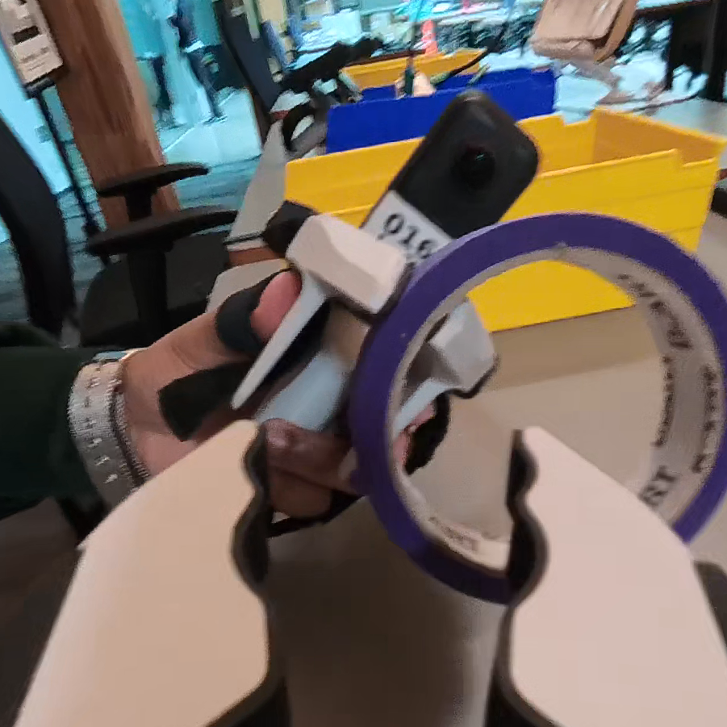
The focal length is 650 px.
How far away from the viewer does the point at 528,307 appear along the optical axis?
0.461m

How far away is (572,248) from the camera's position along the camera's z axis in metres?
0.146

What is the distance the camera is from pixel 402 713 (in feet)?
0.673

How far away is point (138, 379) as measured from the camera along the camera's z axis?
0.929ft

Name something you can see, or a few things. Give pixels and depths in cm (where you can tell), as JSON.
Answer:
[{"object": "yellow bin", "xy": [624, 179], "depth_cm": 42.1}, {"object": "blue bin", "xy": [422, 112]}, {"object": "tape roll", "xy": [565, 229], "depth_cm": 14.4}, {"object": "black office chair", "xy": [137, 229], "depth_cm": 100.7}]

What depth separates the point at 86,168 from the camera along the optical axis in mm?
1818

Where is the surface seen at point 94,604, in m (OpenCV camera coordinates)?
(-0.034, 0.032, 0.081)

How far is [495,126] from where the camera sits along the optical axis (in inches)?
10.63

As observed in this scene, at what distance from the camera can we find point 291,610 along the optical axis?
0.260 metres

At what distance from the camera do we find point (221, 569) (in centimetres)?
8.7
